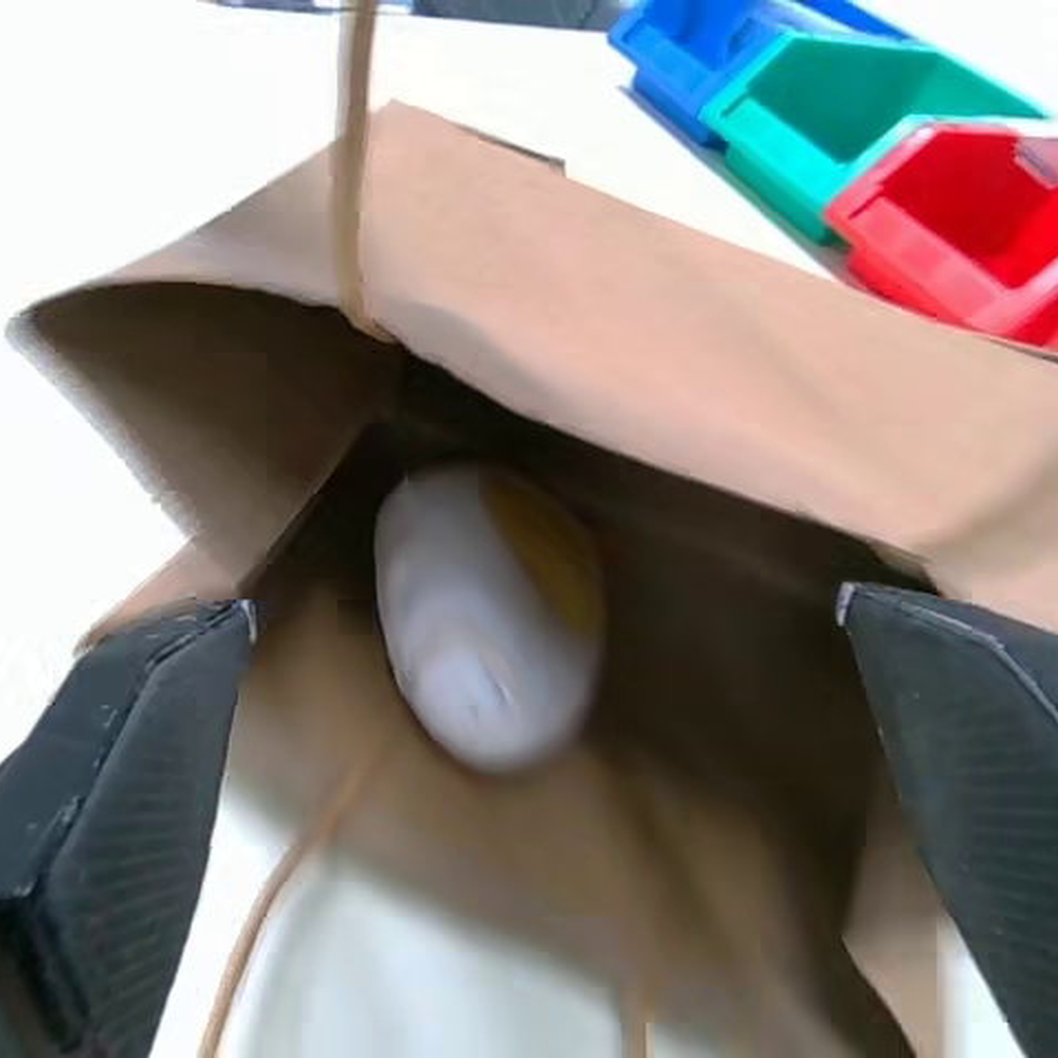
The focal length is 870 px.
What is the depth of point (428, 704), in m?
0.193
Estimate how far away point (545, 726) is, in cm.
19.2
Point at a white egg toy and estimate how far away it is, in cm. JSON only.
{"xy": [483, 600], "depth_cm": 20.1}
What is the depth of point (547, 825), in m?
0.203
